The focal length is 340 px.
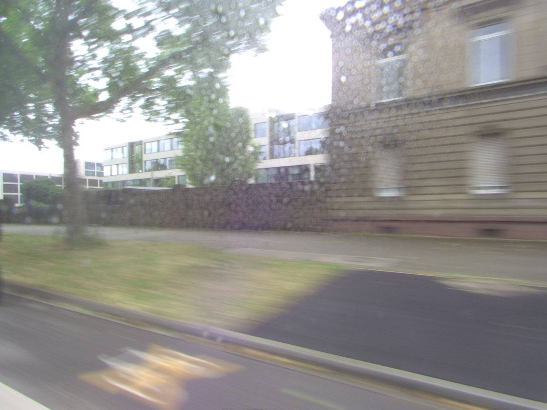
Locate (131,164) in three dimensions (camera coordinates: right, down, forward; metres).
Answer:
(-32.43, -8.95, 75.27)

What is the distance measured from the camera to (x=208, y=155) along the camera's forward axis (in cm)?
3299

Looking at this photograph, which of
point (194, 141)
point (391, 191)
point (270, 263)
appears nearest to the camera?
point (270, 263)

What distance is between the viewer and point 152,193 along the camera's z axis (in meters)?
21.7

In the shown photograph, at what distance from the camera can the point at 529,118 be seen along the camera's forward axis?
12.1m

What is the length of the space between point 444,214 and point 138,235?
517 inches

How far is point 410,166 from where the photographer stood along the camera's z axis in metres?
13.8

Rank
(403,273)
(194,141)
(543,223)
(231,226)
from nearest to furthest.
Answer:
(403,273) < (543,223) < (231,226) < (194,141)

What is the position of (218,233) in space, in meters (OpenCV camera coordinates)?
(-2.59, 1.31, 15.74)

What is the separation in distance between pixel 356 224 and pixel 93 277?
1101cm

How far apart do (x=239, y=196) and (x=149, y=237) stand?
5.38 metres

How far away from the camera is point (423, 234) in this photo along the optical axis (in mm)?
13525

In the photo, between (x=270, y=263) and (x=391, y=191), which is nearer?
(x=270, y=263)

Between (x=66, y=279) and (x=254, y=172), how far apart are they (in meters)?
28.7

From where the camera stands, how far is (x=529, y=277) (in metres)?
6.82

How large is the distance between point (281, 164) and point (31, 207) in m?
35.6

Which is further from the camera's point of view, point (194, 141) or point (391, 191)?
point (194, 141)

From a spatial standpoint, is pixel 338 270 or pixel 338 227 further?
pixel 338 227

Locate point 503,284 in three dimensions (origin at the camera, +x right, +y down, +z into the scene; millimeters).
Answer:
(4182, 1390, 6345)

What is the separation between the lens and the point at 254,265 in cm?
790

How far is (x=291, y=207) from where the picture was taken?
16.5 metres

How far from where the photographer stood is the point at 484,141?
42.3 ft

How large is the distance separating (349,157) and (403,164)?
7.24ft
